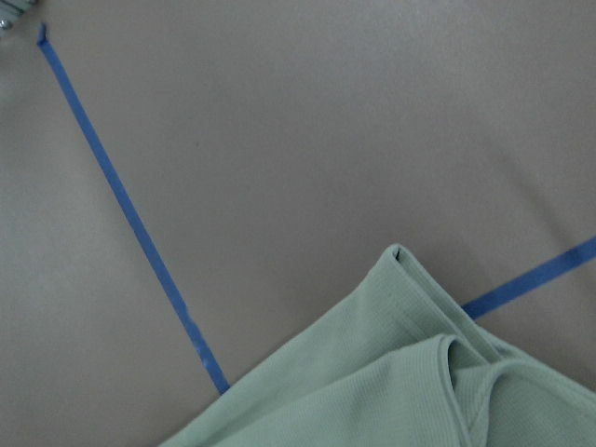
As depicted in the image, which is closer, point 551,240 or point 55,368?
point 551,240

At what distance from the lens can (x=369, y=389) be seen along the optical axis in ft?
0.81

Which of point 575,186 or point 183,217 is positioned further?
point 183,217

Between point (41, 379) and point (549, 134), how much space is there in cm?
40.3

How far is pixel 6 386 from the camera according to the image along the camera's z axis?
0.36m

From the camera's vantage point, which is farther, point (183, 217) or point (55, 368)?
point (55, 368)

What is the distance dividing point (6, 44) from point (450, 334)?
16.38 inches

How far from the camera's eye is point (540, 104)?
0.773 ft

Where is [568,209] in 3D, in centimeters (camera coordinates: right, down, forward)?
(14.4, -0.7, 23.0)

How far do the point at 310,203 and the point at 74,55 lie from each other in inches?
9.08

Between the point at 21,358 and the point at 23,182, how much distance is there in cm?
14.5

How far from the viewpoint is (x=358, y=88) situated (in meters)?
0.27

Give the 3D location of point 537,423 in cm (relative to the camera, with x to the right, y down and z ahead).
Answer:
(12.8, 10.8, 22.9)

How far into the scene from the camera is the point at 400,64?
10.24 inches

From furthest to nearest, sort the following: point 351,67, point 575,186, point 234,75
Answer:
point 234,75, point 351,67, point 575,186

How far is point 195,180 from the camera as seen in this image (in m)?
0.30

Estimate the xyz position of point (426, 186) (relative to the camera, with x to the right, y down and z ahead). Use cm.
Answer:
(7.5, -2.1, 25.3)

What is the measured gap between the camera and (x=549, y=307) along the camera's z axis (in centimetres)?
23.1

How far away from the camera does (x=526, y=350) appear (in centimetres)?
23.5

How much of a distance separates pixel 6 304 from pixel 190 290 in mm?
181

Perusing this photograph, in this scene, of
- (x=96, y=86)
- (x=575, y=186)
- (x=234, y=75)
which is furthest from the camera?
(x=96, y=86)

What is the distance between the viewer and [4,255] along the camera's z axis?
0.36 metres

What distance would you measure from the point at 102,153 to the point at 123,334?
0.456ft
